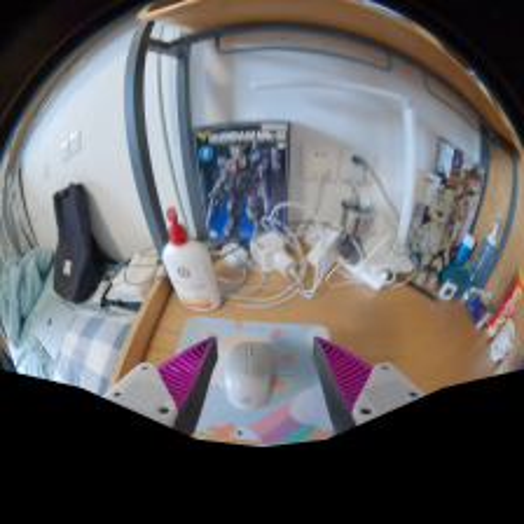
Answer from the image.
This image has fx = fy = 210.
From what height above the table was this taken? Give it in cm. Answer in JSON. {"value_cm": 31.6}
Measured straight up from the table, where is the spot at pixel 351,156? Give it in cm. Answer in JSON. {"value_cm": 23.0}
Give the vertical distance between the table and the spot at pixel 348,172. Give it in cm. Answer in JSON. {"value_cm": 18.9}
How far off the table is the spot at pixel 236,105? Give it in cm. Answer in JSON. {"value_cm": 34.3}
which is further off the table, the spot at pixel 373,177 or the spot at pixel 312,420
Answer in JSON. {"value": "spot at pixel 373,177"}
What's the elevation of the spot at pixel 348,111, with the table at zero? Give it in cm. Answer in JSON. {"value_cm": 34.2}
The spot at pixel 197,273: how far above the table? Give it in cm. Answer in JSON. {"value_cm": 10.0}
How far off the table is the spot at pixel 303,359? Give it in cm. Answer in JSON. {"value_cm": 0.0}
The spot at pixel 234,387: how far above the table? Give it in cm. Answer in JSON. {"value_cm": 2.9}
